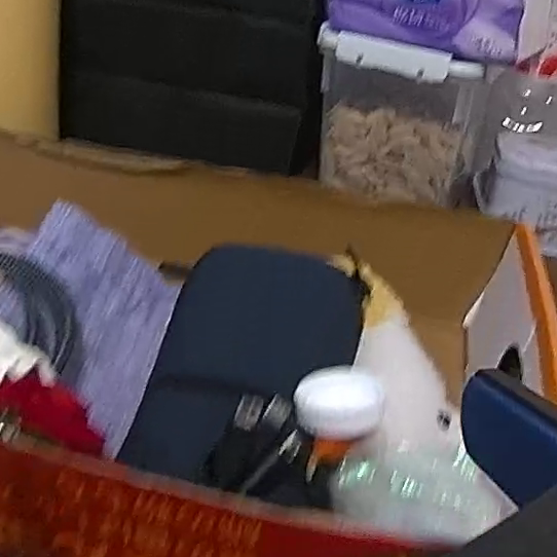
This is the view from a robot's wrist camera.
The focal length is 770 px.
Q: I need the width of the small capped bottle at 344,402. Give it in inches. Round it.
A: approx. 1 in
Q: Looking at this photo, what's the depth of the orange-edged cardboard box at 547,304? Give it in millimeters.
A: approx. 293 mm
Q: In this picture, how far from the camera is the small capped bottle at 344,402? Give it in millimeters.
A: approx. 238 mm
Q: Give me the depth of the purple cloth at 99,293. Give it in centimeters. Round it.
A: approx. 35 cm
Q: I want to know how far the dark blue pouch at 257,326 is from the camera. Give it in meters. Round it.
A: approx. 0.28 m
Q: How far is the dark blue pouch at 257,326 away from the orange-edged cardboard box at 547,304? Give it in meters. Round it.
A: approx. 0.12 m
